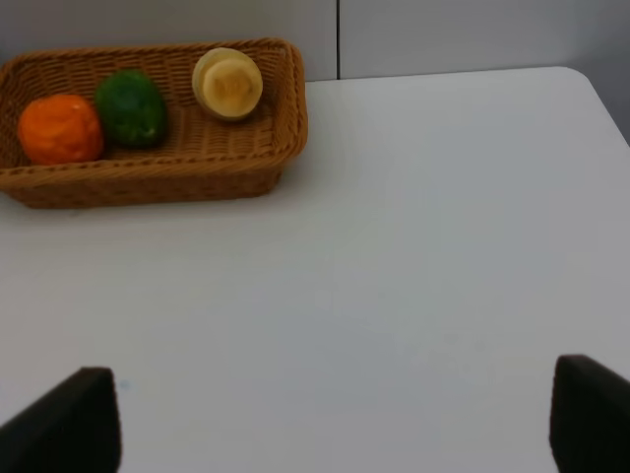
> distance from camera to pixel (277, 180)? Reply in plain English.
In camera coordinates, pixel (277, 180) has a depth of 54.1 centimeters.
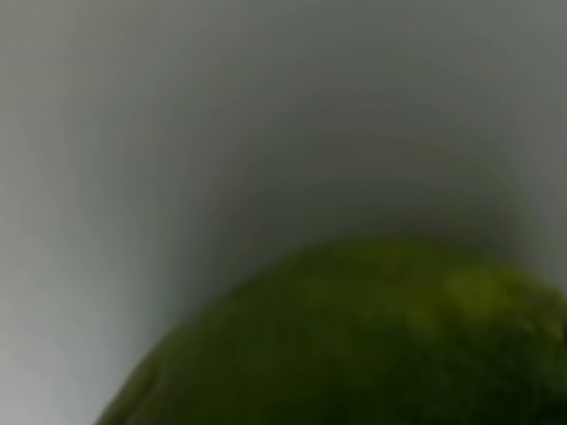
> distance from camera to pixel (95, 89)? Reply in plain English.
In camera coordinates, pixel (95, 89) has a depth of 15.0 centimeters.
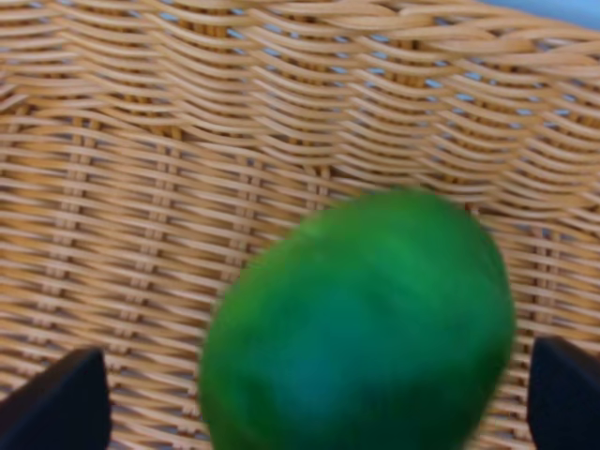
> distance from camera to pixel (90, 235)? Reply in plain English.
In camera coordinates, pixel (90, 235) has a depth of 19.2 centimeters.
